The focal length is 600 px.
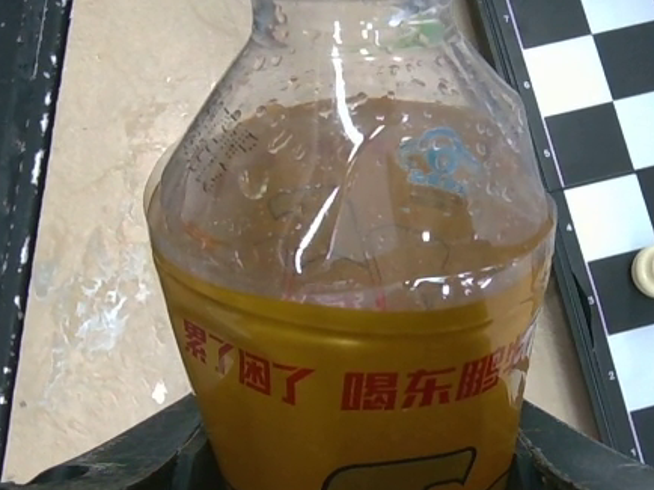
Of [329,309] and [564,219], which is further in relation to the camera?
[564,219]

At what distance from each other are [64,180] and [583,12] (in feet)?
0.893

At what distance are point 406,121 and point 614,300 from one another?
0.768ft

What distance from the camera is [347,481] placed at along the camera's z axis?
7.4cm

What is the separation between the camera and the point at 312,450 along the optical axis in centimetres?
7.2

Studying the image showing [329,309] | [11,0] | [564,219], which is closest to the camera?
[329,309]

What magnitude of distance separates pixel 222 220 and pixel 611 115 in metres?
0.265

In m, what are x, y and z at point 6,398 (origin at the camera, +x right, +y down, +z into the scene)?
(-0.154, 0.074, 0.288)

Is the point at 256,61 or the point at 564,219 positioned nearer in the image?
the point at 256,61

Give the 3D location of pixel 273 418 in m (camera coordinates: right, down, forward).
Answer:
(-0.007, 0.021, 0.072)

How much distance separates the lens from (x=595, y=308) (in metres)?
0.264

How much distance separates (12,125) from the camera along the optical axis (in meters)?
0.314

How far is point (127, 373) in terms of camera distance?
0.290 m

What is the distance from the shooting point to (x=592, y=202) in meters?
0.273

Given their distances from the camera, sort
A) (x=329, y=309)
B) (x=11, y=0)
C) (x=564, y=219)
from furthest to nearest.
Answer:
(x=11, y=0) → (x=564, y=219) → (x=329, y=309)

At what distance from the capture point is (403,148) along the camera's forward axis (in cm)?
6.8

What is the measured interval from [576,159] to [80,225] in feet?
0.804

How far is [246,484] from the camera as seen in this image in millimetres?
81

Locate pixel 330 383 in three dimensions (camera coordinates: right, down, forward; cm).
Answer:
(0.0, 1.6, 6.6)

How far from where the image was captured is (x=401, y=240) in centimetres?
6.6

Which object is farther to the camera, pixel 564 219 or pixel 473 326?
pixel 564 219

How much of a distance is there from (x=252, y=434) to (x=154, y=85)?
0.906 feet
